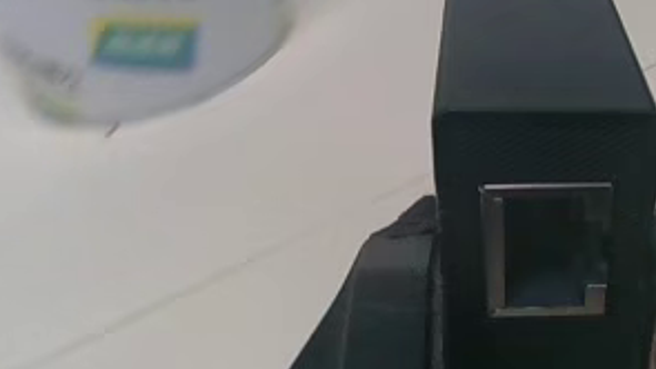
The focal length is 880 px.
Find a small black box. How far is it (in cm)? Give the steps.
Location: (545, 127)
Edge pixels: (443, 263), (648, 263)
Size in the image = 648 − 443 = 205 px
True size ≈ 1.8 cm
Depth = focal length × true size / size in the image = 880 × 1.8 / 205 = 7.7 cm
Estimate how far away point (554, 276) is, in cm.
7.9
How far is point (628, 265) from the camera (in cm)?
7.8
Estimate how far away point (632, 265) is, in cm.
7.8
